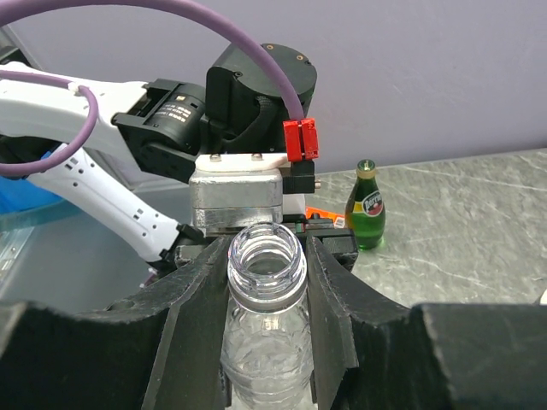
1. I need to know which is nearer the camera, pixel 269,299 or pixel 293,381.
Pixel 269,299.
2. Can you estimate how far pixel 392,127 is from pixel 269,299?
~0.637 m.
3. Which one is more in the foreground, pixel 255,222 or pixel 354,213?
Pixel 255,222.
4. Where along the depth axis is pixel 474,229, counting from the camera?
~0.595 m.
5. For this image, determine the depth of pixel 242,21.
~0.537 m.
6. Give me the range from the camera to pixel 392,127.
~0.690 m.
